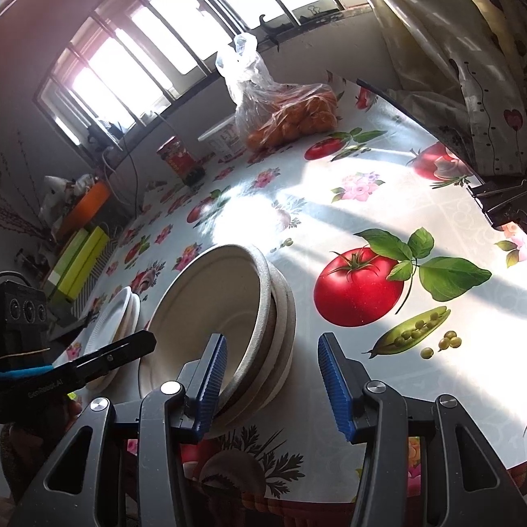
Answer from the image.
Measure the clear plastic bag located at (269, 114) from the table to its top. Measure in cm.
18.6
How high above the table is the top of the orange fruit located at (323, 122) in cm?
3.0
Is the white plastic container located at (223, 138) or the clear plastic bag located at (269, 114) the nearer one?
clear plastic bag
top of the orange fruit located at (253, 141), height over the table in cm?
4.0
